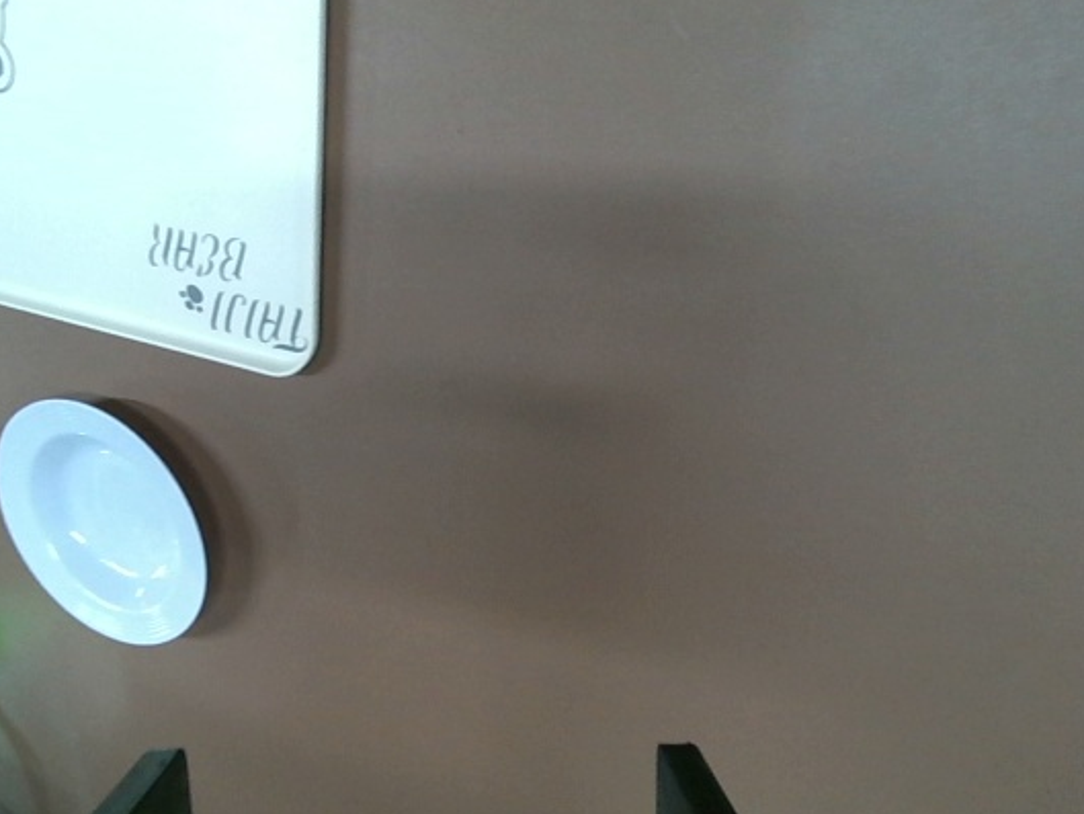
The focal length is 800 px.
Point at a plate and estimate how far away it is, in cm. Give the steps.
Position in the image: (97, 515)
Endpoints: (24, 408), (177, 636)
Span in pixels = sqrt((177 - 24)**2 + (636 - 408)**2) = 275 px
Real span ~ 21.9 cm
Depth = focal length * real span / span in pixels = 800 * 21.9 / 275 = 63.7 cm
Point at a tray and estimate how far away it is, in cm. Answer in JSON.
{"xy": [107, 136], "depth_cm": 53.3}
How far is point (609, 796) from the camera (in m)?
0.575
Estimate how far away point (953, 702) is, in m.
0.449
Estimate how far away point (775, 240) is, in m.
0.398
